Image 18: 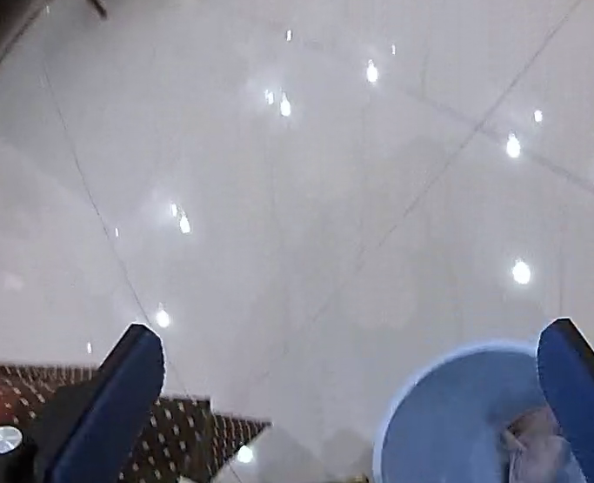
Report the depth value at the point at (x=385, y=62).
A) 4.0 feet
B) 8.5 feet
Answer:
A
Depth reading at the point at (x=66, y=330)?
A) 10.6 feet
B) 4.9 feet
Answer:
B
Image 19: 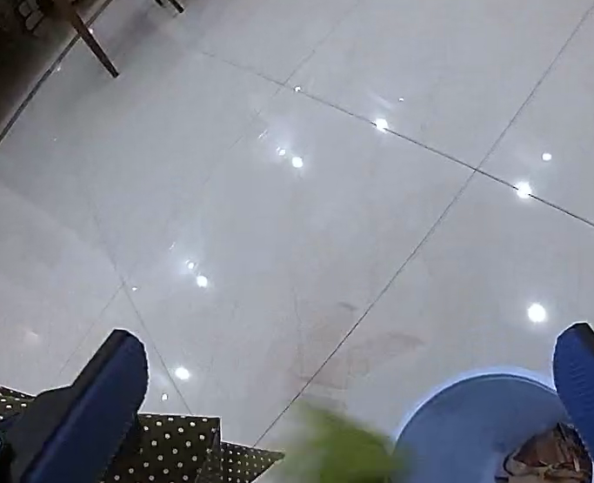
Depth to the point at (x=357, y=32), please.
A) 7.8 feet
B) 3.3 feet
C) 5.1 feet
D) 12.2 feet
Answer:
C
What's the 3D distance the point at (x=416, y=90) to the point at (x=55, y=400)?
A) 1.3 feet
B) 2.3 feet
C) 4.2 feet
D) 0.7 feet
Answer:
C
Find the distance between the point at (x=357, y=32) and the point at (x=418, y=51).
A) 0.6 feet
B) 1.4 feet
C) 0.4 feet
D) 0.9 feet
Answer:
D
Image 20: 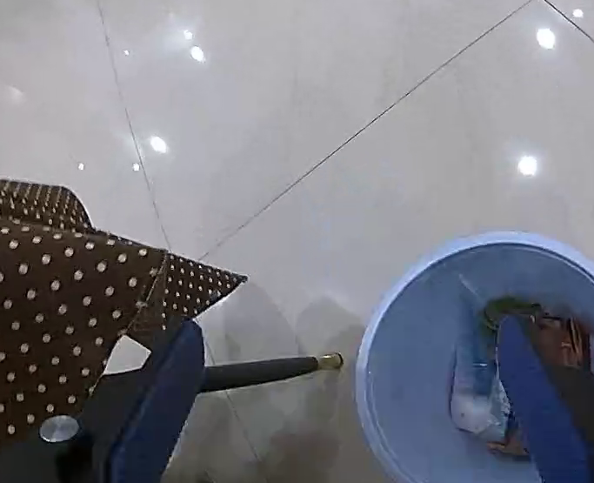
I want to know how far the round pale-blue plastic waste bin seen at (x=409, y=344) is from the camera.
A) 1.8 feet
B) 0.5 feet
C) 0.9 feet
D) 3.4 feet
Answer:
A
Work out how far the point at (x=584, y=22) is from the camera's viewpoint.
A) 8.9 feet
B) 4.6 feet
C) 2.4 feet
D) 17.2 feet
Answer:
C
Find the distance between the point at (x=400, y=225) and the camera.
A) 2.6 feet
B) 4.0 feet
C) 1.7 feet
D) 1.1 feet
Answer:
A
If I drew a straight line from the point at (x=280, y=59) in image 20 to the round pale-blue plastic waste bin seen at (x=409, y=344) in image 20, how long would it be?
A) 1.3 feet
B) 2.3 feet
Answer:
B
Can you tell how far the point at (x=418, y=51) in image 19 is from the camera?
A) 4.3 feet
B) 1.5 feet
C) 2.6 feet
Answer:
A
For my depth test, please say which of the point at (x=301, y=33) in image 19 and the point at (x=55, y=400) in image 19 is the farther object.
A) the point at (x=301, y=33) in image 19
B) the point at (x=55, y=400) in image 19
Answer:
A
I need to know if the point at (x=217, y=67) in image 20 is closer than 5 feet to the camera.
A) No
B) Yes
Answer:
B
